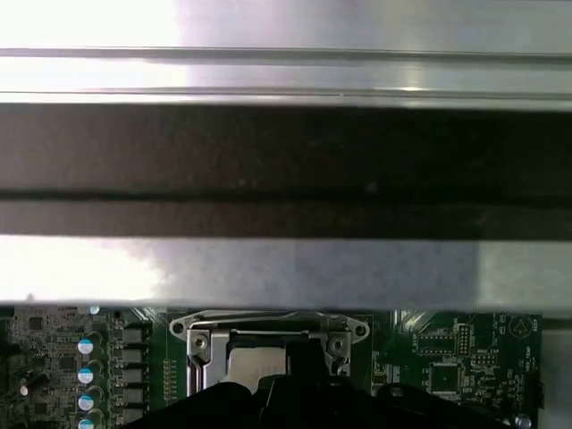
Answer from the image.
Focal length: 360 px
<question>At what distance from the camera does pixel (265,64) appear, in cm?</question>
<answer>roughly 20.3 cm</answer>
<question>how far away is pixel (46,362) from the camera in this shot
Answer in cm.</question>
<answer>roughly 18.3 cm</answer>
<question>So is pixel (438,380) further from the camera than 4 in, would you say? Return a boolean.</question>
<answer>true</answer>
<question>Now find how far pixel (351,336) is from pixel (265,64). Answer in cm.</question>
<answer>roughly 15.7 cm</answer>
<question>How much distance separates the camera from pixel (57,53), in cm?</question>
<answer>roughly 20.1 cm</answer>
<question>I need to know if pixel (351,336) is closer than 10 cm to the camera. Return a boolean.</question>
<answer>false</answer>
